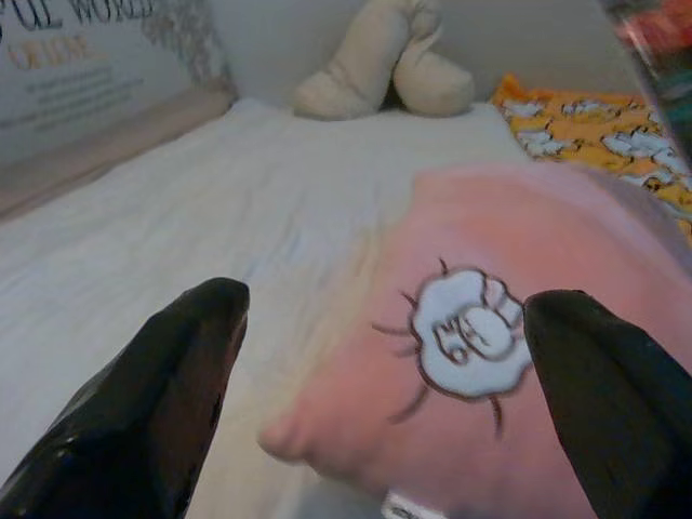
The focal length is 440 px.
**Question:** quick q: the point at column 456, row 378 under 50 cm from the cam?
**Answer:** yes

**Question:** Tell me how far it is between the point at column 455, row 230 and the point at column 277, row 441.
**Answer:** 17.5 cm

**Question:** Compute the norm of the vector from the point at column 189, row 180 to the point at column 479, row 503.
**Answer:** 73.4 cm

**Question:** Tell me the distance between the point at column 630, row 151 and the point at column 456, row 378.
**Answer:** 78.5 cm

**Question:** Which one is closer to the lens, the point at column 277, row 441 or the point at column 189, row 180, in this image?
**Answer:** the point at column 277, row 441

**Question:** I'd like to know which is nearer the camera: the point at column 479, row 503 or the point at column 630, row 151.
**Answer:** the point at column 479, row 503

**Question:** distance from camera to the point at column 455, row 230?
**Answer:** 30.3 cm

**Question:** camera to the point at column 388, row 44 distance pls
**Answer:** 109.0 cm

